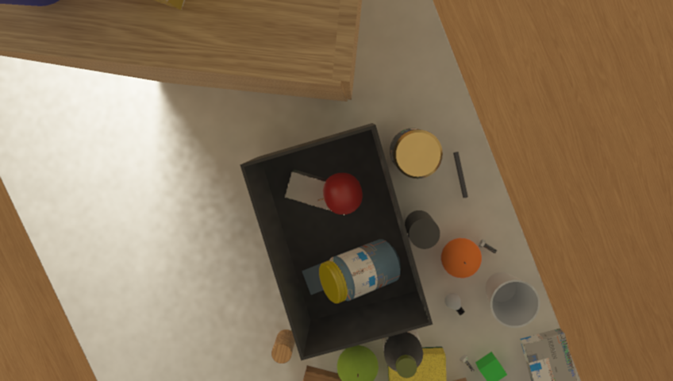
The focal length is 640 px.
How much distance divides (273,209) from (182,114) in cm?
22.1

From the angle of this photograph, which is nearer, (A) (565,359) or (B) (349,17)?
(B) (349,17)

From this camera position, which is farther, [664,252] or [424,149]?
[664,252]

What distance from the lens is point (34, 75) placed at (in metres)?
1.061

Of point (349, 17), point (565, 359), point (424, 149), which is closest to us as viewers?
point (349, 17)

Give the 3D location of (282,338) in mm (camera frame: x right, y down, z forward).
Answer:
(-90, 246, 1057)

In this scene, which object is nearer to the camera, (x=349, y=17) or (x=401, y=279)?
(x=349, y=17)

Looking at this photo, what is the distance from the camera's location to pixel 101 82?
106.0 cm

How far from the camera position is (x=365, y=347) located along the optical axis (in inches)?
42.26

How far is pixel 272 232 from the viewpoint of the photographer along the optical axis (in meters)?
0.976

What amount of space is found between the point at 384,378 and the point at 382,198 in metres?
0.316

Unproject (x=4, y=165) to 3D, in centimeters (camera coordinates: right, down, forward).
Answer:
(-56.5, -4.3, 108.1)

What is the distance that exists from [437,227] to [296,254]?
0.250 meters

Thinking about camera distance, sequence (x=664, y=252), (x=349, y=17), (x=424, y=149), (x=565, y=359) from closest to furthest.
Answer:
(x=349, y=17)
(x=424, y=149)
(x=565, y=359)
(x=664, y=252)

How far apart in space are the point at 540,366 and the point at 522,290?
13.7cm

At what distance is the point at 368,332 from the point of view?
0.951 meters

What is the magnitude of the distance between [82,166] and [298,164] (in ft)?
1.208

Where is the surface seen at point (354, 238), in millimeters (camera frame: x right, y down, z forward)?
(30, 81, 1077)

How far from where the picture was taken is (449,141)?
1057mm

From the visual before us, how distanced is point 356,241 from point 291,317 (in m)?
0.204

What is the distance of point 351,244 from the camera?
3.539 ft

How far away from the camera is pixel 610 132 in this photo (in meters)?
1.731

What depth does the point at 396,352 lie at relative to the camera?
37.38 inches
